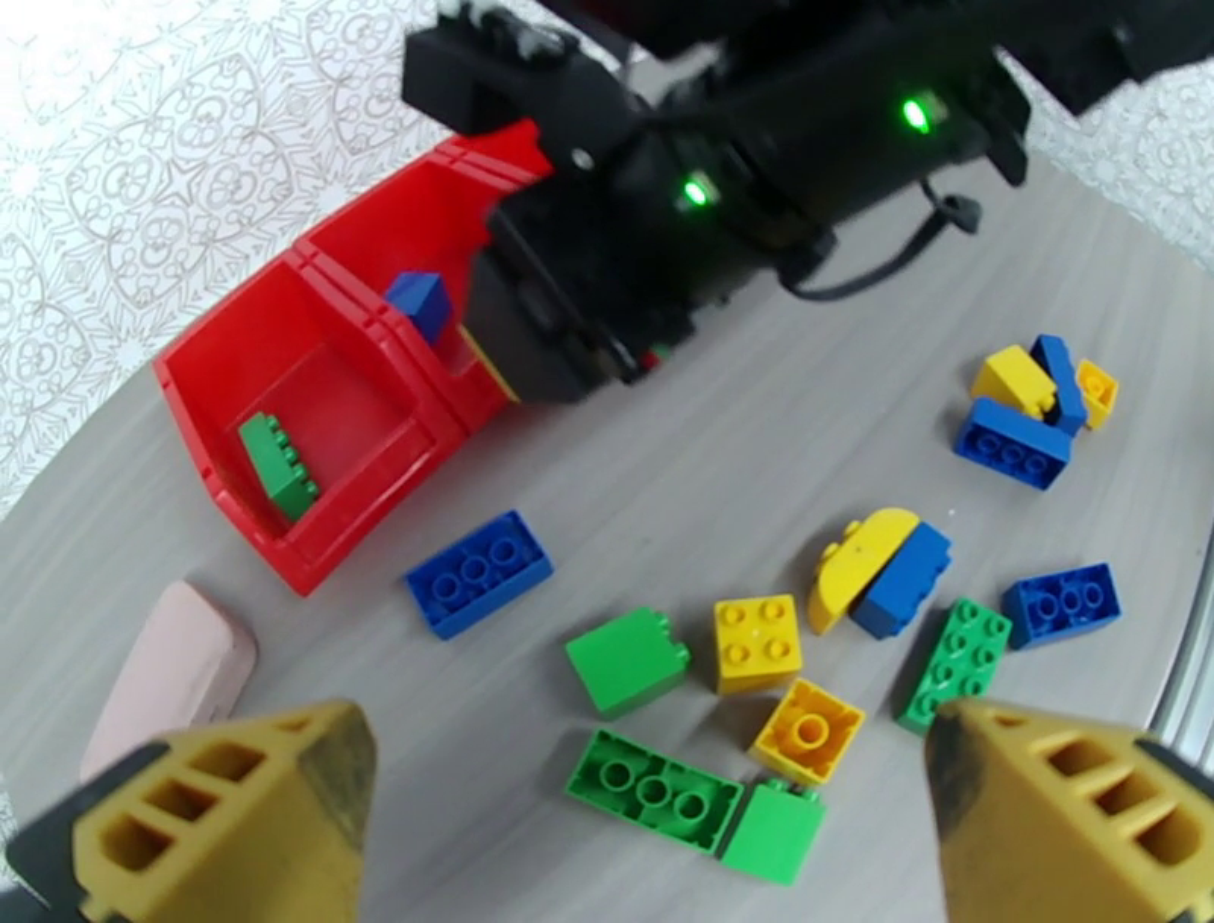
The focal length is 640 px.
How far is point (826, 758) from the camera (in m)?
0.210
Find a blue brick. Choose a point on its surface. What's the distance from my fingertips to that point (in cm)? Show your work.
Where the fingertips would meet: at (652, 753), depth ≈ 9.0 cm
Blue brick: at (481, 570), depth ≈ 28.9 cm
Forward = object depth - fingertip depth = 28.9 - 9.0 = 19.9 cm
Right of the fingertips ≈ -7.5 cm
Down from the fingertips ≈ 1.2 cm
Total distance = √(forward² + right² + down²) = √(19.9² + (-7.5)² + 1.2²) = 21.3 cm
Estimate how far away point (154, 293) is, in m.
0.416
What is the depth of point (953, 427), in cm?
33.2
